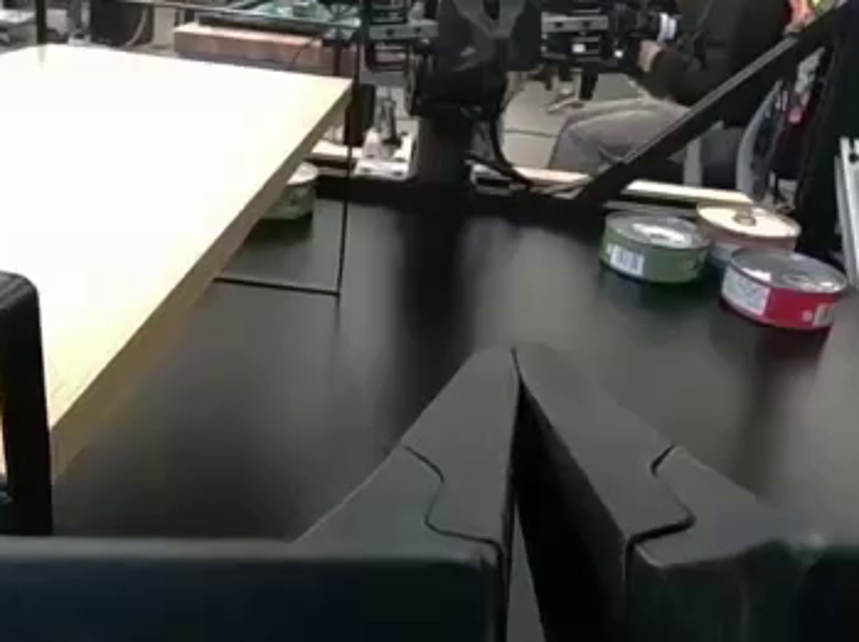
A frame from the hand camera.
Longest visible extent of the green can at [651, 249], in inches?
close to 3.3 in
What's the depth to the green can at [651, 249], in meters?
The camera is 0.640 m from the green can at [651, 249].
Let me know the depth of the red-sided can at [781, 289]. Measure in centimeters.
I'd say 57.8 cm.
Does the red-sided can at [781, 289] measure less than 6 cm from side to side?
Nope
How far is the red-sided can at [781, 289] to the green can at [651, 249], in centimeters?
approx 10.5 cm
